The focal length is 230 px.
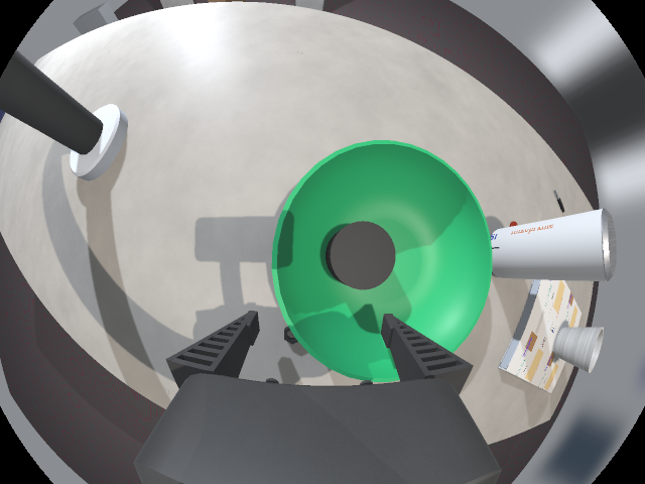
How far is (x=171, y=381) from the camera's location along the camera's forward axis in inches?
5.70

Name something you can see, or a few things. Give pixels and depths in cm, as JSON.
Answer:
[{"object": "nut", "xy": [287, 337], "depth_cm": 15.7}, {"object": "cap", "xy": [361, 255], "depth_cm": 14.3}, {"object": "book", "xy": [541, 334], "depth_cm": 18.1}, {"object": "can", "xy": [557, 249], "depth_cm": 10.2}, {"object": "bowl", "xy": [422, 273], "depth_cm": 17.5}]

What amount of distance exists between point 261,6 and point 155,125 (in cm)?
24.1

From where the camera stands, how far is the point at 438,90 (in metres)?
0.203

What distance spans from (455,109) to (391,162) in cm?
15.2

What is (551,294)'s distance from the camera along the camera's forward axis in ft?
0.617

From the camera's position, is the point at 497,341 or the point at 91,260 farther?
the point at 497,341

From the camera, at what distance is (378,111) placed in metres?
0.188

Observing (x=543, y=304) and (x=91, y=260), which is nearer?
(x=91, y=260)

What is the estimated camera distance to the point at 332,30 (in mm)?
195

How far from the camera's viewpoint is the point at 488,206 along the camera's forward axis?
195 mm

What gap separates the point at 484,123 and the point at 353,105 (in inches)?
7.13

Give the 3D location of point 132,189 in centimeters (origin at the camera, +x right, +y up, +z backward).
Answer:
(-17.9, 5.0, -15.5)

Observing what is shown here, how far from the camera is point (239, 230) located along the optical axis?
16.5cm

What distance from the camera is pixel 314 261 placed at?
0.159 metres

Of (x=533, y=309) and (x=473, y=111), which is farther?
(x=473, y=111)

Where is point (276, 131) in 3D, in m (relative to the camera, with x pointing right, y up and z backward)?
(-0.039, 0.095, -0.175)

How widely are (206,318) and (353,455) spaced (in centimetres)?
15.5
